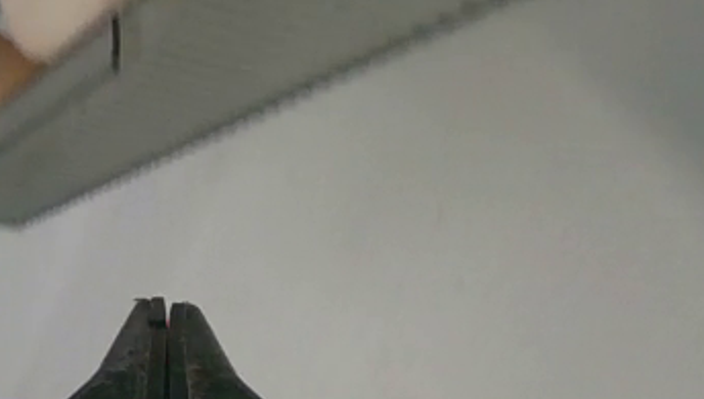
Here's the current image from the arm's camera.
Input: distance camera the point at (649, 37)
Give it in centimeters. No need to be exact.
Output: 19 centimeters
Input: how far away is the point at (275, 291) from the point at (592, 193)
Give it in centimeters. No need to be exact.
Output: 10 centimeters
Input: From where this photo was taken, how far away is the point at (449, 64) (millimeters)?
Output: 222 millimeters
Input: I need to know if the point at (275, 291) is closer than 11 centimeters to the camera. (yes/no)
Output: no
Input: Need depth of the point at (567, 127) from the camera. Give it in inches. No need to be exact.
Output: 8 inches
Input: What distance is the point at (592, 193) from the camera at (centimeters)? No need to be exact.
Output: 19 centimeters
